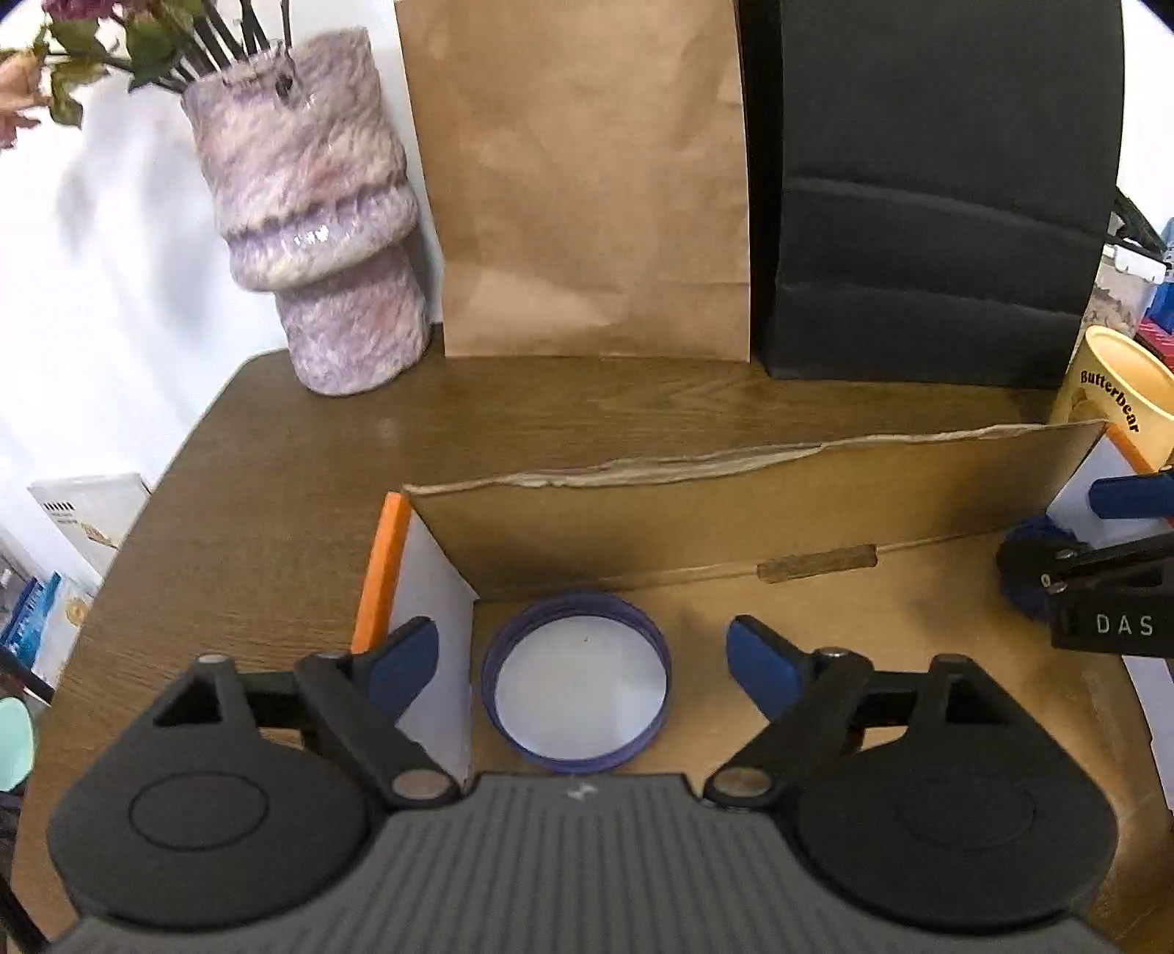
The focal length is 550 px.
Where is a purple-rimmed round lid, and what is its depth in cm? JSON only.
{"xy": [576, 683], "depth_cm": 19.2}
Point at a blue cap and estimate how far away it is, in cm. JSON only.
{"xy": [1029, 601], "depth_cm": 18.0}
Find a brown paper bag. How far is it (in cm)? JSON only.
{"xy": [587, 184], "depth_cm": 28.8}
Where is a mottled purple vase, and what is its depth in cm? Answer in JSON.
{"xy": [315, 243], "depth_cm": 26.8}
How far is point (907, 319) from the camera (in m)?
0.29
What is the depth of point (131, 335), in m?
0.44
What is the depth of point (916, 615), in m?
0.20
